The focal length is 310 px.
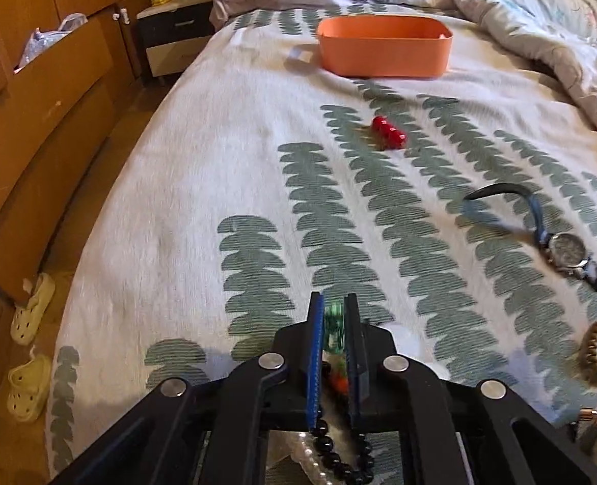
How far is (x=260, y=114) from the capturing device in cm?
33.7

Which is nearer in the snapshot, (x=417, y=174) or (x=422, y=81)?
(x=417, y=174)

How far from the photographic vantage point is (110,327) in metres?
0.203

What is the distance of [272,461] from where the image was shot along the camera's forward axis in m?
0.145

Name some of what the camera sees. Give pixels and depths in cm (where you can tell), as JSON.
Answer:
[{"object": "green clip", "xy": [335, 324]}, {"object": "rumpled duvet", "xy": [555, 24]}, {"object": "orange bin", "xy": [384, 46], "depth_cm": 34.6}, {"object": "black bead bracelet", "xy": [345, 454]}, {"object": "dark-strap watch", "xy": [567, 250], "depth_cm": 18.6}]

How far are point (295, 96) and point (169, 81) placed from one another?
1.361 metres

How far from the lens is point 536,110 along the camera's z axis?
1.053ft

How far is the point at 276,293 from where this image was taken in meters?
0.210

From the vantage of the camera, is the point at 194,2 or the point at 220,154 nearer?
the point at 220,154

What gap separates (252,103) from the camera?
353mm

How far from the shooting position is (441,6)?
679 mm

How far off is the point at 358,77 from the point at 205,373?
1.365 ft

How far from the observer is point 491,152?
0.276 metres

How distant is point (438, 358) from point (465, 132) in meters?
0.253

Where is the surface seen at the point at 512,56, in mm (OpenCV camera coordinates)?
(458, -403, 475)

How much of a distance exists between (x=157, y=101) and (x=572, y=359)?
1.618m

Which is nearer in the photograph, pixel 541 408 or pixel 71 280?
pixel 541 408

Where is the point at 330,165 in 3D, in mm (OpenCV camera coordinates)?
(29, -72, 286)
